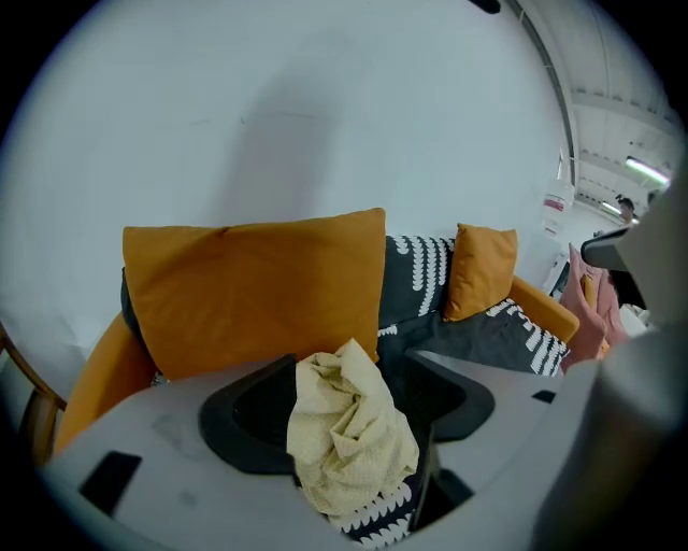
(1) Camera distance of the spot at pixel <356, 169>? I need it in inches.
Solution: 14.5 inches.
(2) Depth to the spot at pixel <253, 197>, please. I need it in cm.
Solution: 31.6 centimeters.
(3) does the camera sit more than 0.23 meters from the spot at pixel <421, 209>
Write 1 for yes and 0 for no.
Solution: 1
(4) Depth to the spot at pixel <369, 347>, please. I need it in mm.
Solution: 324 millimeters.
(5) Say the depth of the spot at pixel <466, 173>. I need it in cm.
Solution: 48.3 centimeters.
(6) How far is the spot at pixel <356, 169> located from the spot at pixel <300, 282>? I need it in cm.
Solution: 31.8 centimeters.
